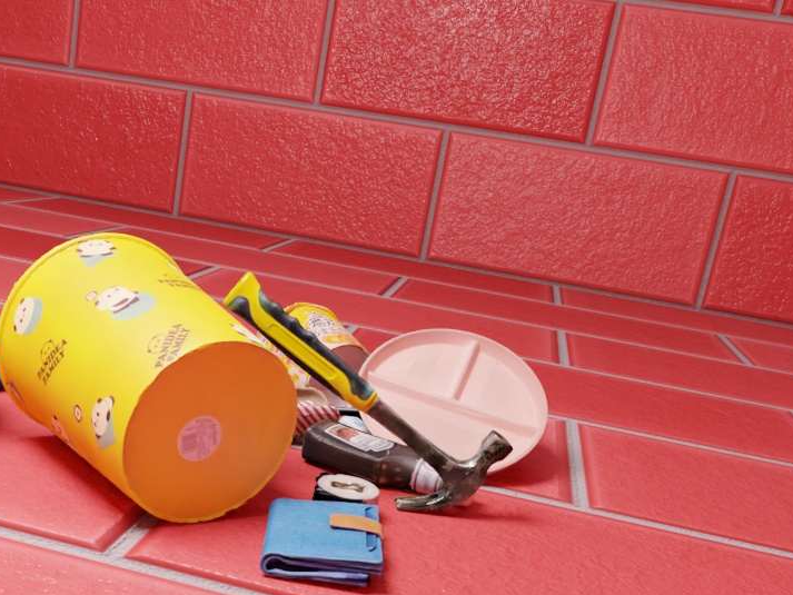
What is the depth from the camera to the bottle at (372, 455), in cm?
112.6
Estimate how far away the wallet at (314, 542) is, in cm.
91.0
